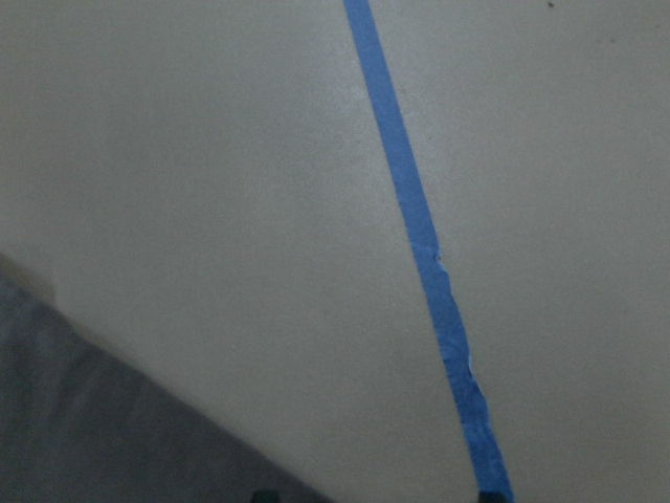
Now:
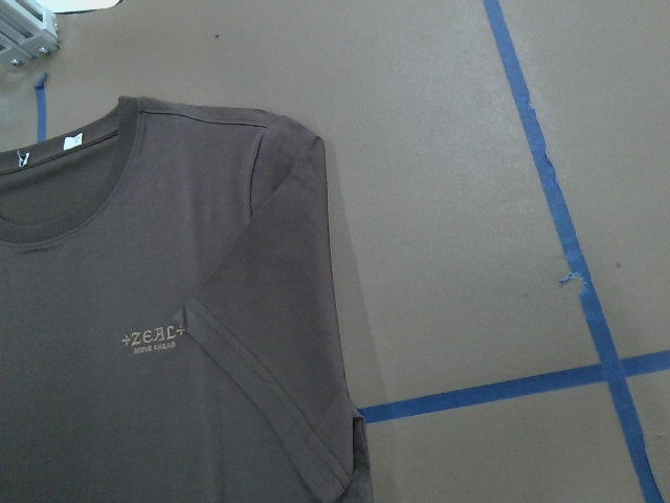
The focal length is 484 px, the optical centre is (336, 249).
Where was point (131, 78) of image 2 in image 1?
out of view
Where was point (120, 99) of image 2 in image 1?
out of view
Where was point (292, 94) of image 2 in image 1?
[7, 196]
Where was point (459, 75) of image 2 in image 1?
[316, 190]
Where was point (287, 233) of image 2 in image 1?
out of view
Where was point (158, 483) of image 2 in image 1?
out of view
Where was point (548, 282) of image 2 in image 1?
out of view
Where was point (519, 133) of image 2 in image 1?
[422, 315]
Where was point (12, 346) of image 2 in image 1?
out of view
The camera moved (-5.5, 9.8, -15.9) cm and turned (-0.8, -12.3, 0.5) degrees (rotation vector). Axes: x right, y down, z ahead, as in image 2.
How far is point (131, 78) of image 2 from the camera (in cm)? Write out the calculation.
Same point in image 1: out of view, so can't triangulate
Depth ≈ 43.0 cm
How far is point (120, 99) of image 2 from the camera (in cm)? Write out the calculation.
Same point in image 1: out of view, so can't triangulate
Depth ≈ 42.3 cm
